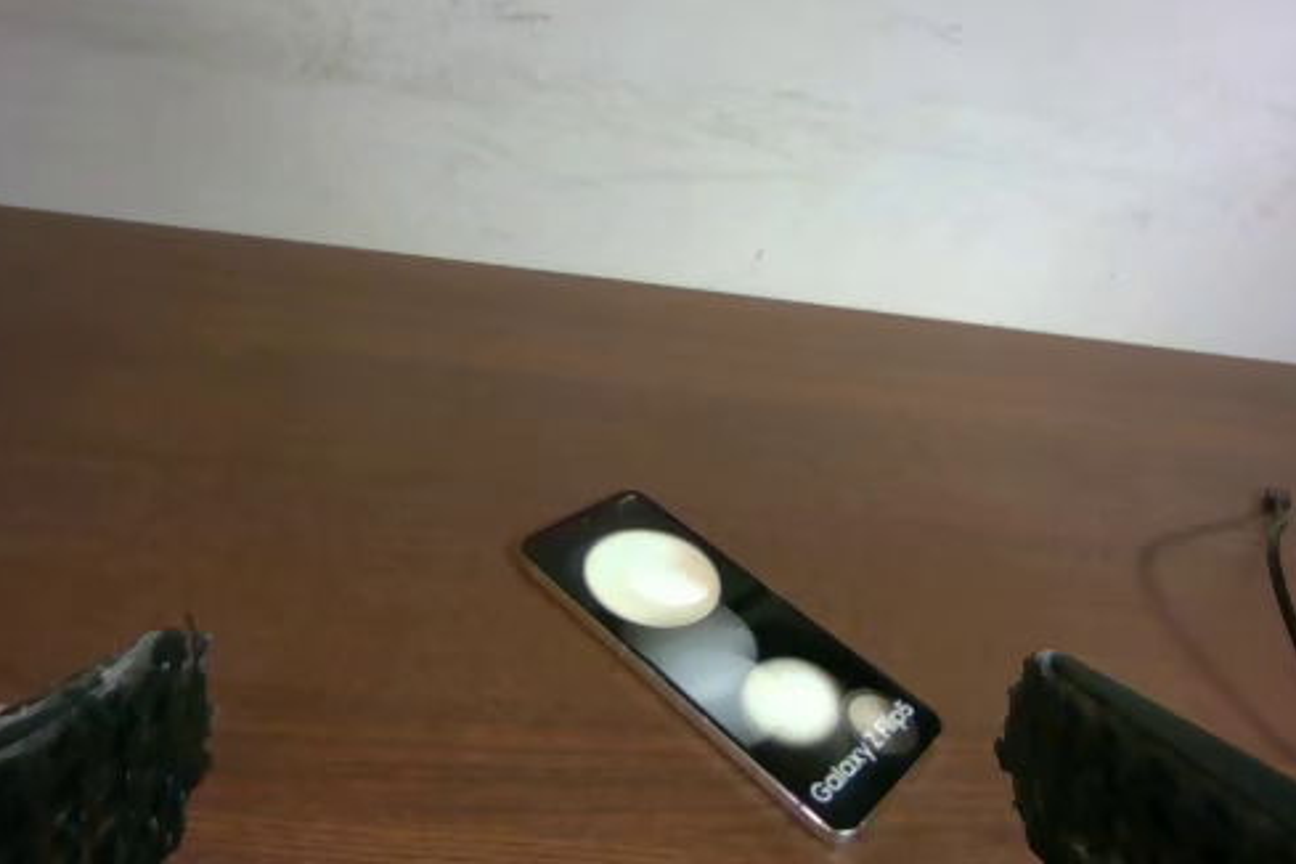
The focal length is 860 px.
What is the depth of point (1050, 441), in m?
0.513
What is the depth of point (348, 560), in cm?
34.5
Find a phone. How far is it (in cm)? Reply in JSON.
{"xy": [820, 727], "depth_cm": 30.3}
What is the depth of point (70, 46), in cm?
53.6
